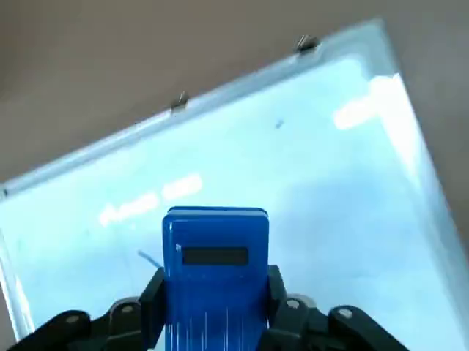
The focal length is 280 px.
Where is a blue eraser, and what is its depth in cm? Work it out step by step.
Pixel: (215, 246)
Edges: (165, 278), (267, 278)
Apparent size = 267 - 165 = 102 px
Real size ≈ 4.8 cm
Depth = focal length * real size / apparent size = 280 * 4.8 / 102 = 13.2 cm
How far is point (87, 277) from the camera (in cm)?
29.2
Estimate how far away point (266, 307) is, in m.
0.13
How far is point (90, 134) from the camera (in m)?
0.29
